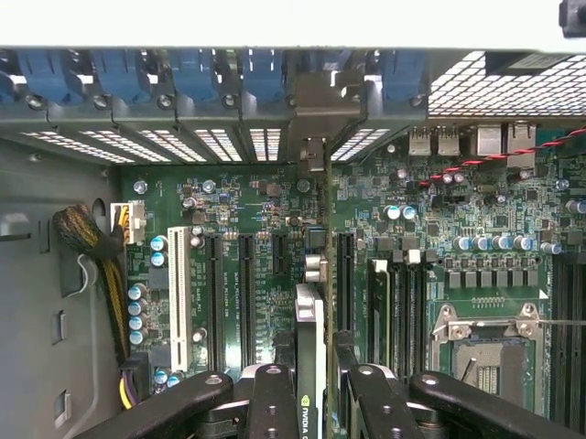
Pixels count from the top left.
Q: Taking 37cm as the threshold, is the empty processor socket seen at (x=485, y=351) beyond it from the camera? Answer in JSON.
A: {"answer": false}
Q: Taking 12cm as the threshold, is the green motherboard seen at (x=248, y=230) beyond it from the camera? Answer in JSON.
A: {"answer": true}
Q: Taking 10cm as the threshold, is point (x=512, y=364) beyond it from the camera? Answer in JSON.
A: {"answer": true}
